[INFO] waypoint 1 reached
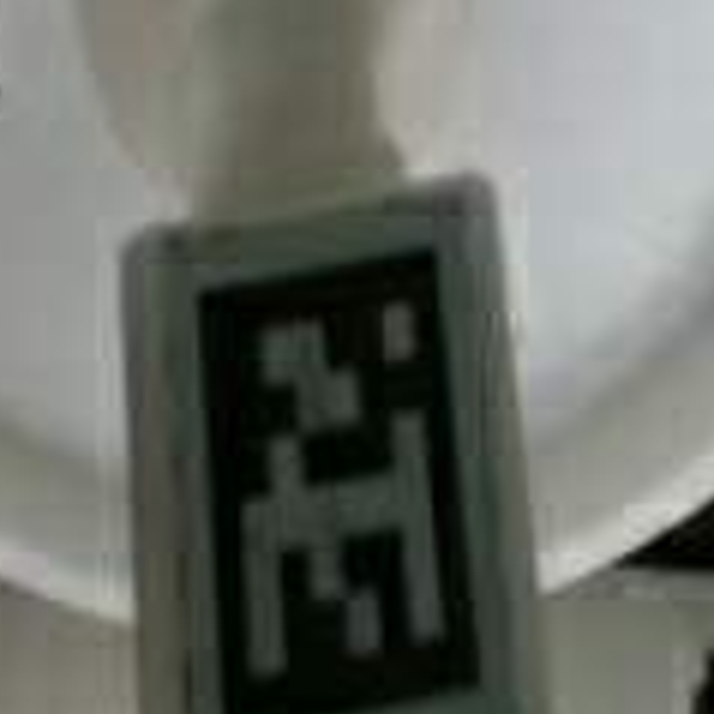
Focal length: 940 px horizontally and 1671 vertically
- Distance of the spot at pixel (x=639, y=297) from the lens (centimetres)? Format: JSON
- {"value_cm": 15.9}
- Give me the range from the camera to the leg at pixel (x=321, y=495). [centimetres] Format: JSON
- {"value_cm": 7.3}
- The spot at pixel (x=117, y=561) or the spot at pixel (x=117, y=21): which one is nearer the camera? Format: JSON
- {"value": "spot at pixel (x=117, y=21)"}
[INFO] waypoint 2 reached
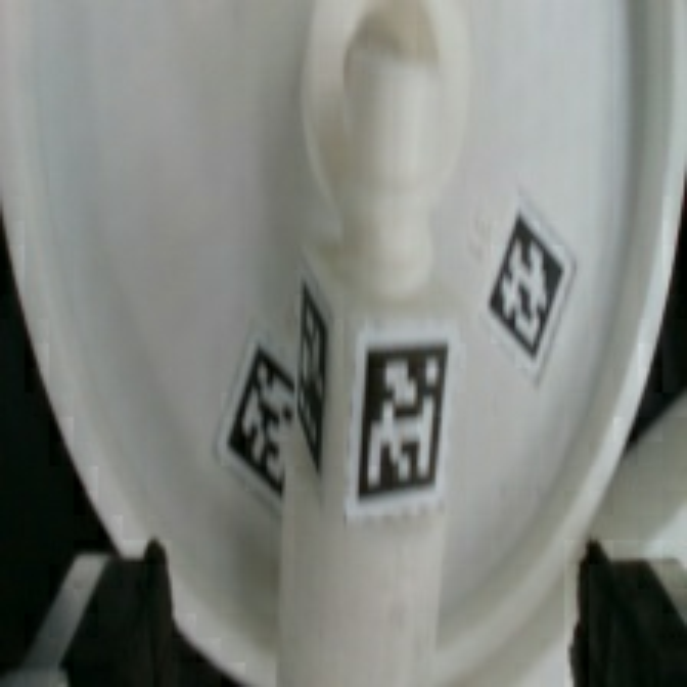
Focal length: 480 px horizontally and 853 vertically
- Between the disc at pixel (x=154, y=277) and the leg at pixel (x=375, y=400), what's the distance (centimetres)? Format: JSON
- {"value_cm": 7.7}
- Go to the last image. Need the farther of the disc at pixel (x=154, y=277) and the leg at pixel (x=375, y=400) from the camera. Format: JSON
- {"value": "disc"}
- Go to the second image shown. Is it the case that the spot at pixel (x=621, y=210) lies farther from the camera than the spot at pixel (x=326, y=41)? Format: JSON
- {"value": true}
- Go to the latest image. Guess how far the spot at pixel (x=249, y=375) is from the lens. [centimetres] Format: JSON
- {"value_cm": 15.0}
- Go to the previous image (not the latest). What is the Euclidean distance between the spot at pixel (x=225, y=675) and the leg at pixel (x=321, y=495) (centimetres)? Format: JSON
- {"value_cm": 1.1}
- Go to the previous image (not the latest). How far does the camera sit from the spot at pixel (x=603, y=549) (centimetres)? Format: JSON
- {"value_cm": 16.6}
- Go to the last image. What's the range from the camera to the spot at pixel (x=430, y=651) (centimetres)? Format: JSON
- {"value_cm": 12.0}
